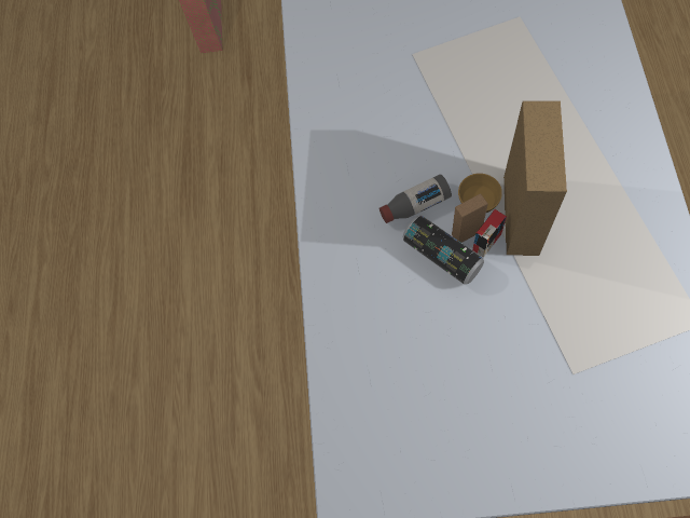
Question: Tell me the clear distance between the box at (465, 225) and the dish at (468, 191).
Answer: 6 mm

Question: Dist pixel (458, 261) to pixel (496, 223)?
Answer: 86 mm

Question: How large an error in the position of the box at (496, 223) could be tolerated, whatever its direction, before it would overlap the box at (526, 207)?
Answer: 6 mm

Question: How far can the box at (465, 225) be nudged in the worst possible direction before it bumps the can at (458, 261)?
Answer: 6 mm

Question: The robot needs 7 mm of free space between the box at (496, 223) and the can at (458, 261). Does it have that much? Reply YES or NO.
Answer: YES

